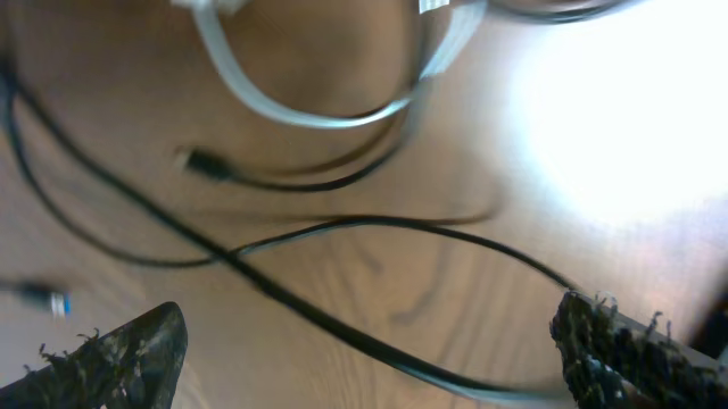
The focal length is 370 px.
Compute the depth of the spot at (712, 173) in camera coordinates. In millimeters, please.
Looks like 185 mm.
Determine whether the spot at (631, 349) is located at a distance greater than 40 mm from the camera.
Yes
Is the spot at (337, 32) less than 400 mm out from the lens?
Yes
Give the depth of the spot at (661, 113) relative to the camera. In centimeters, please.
Looks like 17.1 cm.
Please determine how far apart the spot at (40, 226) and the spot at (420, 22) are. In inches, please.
My estimate is 10.9 in.
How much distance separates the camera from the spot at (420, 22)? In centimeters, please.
I'd estimate 16.0 cm.
